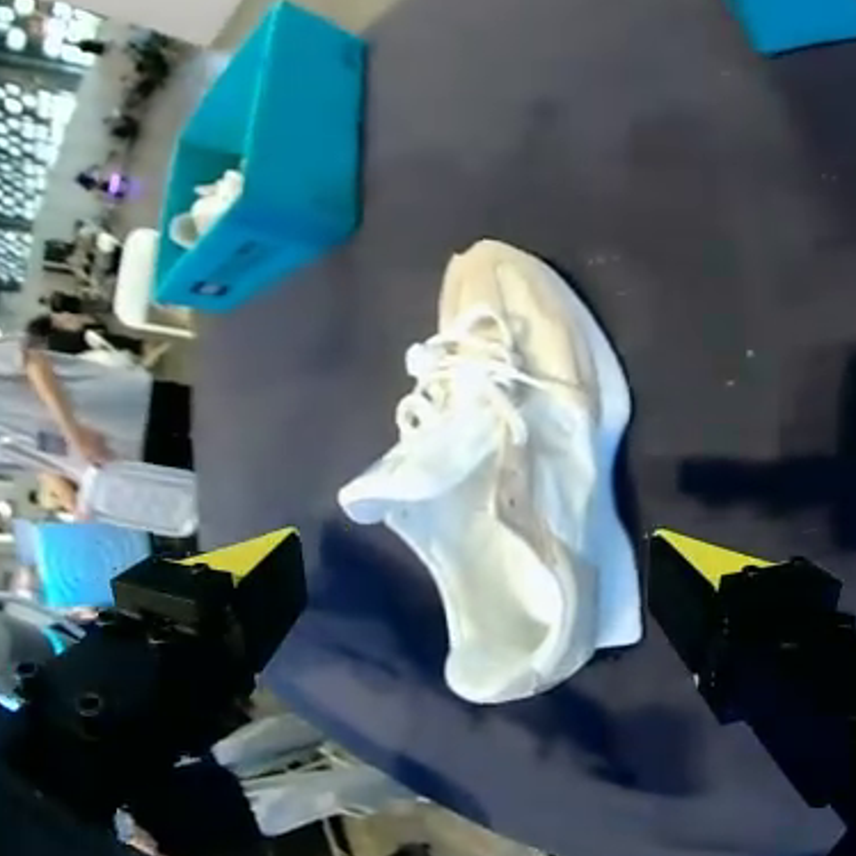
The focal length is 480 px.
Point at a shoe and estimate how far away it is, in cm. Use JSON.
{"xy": [495, 486], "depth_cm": 21.4}
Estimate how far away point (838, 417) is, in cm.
20.7
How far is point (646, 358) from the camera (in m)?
0.285
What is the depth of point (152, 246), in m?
1.728
